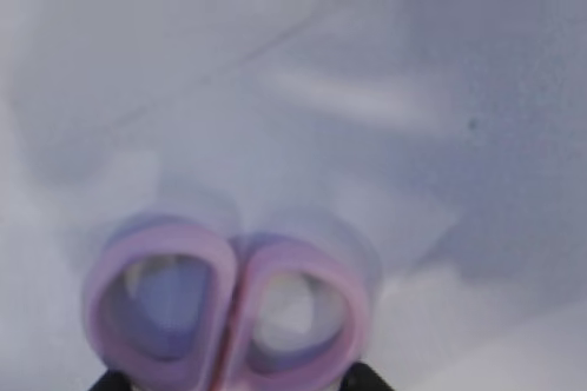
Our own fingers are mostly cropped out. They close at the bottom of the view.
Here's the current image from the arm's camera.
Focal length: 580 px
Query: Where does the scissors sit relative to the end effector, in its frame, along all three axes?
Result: left: 0.005 m / up: 0.001 m / back: 0.001 m
